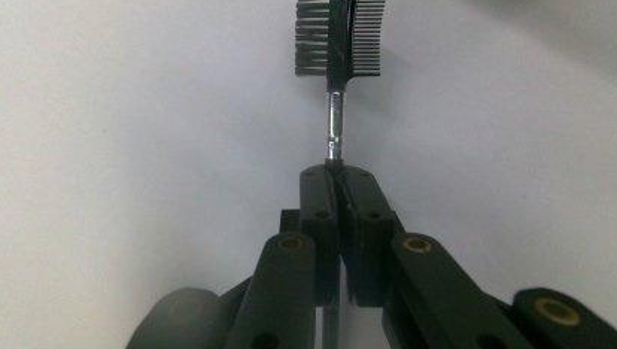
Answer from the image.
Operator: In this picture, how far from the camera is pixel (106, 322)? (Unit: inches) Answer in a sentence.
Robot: The estimated depth of pixel (106, 322) from the camera is 5.5 inches.
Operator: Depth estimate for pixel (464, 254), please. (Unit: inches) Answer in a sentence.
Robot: From the viewpoint of this photo, pixel (464, 254) is 4.6 inches away.
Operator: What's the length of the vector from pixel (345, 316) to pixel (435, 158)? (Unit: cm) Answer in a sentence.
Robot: Between pixel (345, 316) and pixel (435, 158), the distance is 6.6 centimeters.
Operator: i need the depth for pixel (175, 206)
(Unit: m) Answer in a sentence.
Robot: The estimated depth of pixel (175, 206) from the camera is 0.131 meters.
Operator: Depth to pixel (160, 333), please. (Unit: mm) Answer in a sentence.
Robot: Measured from the camera, pixel (160, 333) is 48 millimeters away.
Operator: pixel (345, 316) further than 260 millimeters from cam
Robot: No.
